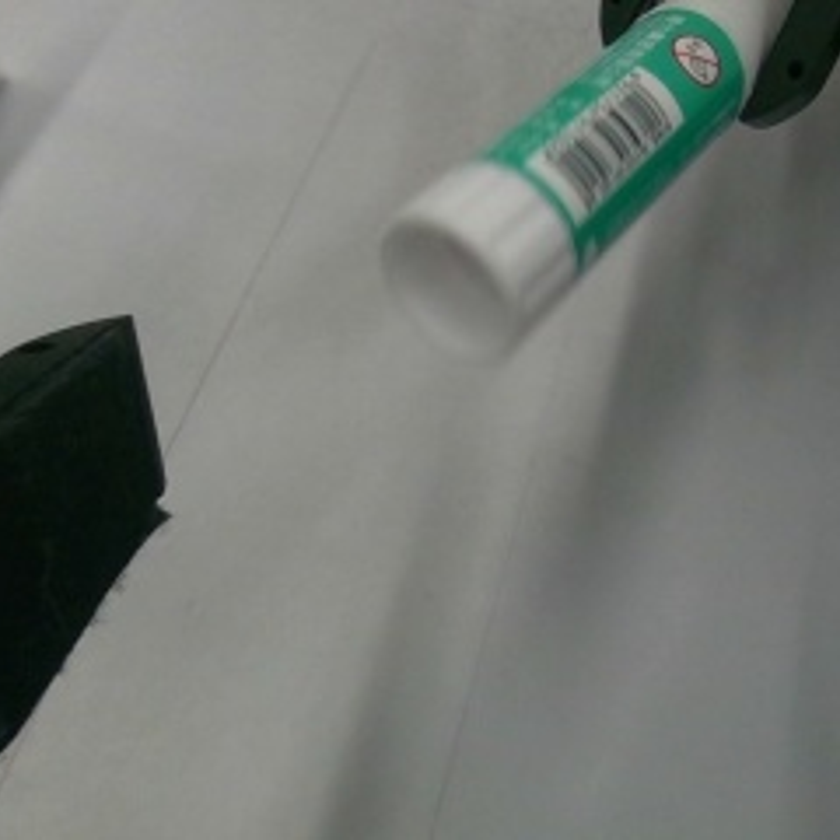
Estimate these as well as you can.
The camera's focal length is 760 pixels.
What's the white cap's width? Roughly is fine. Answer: The estimated width of the white cap is 3 centimeters.
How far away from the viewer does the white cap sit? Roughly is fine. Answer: The distance from the camera to the white cap comes out to 11 centimeters.
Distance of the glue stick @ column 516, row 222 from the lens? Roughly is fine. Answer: From the viewpoint of this photo, the glue stick @ column 516, row 222 is 11 centimeters away.
